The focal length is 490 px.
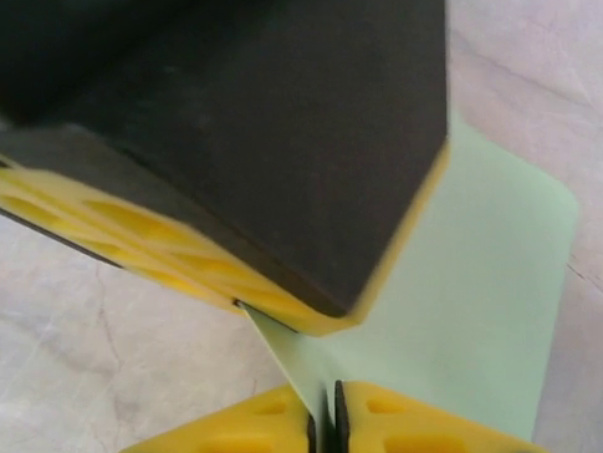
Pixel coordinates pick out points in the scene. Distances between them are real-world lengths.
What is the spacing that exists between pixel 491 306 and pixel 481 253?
0.017m

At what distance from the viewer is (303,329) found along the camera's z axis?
7.8 cm

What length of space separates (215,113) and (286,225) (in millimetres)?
13

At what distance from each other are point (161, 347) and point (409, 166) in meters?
0.086

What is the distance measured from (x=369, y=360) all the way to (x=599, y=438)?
0.207 ft

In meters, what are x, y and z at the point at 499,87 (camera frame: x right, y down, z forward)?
(0.077, -0.054, 0.185)

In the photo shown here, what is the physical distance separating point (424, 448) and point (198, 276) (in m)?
0.041

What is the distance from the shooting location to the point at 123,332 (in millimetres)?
125

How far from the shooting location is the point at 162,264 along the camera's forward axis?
0.217 feet

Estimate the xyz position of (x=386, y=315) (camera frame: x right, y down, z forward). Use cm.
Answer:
(2.3, 2.4, 13.4)

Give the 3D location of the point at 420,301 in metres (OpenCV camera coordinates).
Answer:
(0.034, 0.021, 0.137)

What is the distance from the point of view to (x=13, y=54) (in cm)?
3.1

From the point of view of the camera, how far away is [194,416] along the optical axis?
11.6cm

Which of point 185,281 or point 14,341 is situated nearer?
point 185,281

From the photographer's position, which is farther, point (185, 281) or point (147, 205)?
point (185, 281)

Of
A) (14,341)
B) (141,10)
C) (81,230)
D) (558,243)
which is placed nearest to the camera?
(141,10)

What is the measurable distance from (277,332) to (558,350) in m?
0.092

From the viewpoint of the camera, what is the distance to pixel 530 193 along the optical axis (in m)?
0.160

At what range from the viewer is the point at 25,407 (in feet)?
0.374

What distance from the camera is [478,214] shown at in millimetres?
153

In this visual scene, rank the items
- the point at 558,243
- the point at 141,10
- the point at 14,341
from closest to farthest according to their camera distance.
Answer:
the point at 141,10 → the point at 14,341 → the point at 558,243

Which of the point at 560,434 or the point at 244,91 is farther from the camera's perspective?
the point at 560,434

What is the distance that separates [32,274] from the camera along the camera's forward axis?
12.9 centimetres
